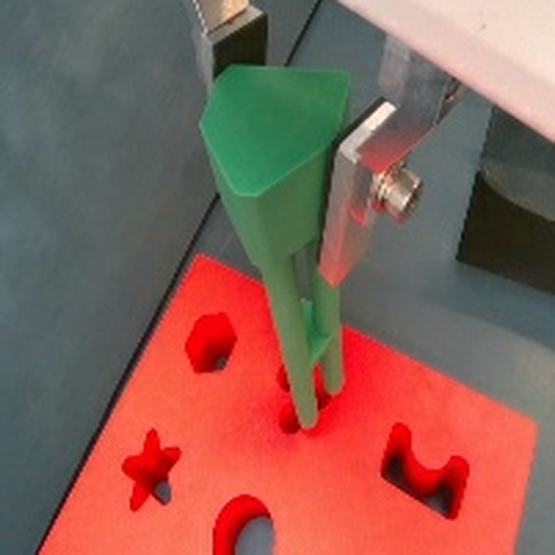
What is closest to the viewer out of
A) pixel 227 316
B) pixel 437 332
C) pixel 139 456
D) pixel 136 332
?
pixel 139 456

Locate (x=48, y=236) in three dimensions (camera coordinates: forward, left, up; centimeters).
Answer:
(31.5, 17.2, 2.3)

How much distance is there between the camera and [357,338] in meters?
0.27

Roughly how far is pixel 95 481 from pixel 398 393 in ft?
0.62

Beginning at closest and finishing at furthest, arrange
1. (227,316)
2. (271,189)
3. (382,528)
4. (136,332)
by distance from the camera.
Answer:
(271,189) → (382,528) → (227,316) → (136,332)

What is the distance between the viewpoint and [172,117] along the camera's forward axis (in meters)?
0.38

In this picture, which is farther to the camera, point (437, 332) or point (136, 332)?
point (136, 332)

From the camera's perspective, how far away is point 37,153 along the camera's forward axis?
316 mm

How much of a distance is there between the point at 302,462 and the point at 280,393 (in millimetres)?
34

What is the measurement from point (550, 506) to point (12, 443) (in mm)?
350

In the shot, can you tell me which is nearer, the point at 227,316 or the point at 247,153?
the point at 247,153

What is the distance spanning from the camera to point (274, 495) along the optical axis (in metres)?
0.24

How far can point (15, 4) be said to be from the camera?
1.039ft

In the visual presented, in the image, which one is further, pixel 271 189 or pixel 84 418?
pixel 84 418

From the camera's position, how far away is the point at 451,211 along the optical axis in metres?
0.36

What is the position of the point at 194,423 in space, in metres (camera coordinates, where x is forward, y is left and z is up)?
(0.266, 0.052, -0.068)

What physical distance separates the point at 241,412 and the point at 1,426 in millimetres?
172

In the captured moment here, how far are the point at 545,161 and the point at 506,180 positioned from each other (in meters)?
0.03

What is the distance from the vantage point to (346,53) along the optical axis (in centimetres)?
46.0

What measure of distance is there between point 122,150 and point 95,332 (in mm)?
114

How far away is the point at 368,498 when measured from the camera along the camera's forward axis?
9.15 inches

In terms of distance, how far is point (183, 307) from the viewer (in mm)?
303

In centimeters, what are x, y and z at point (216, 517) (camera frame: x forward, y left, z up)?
(24.1, 3.4, -10.2)
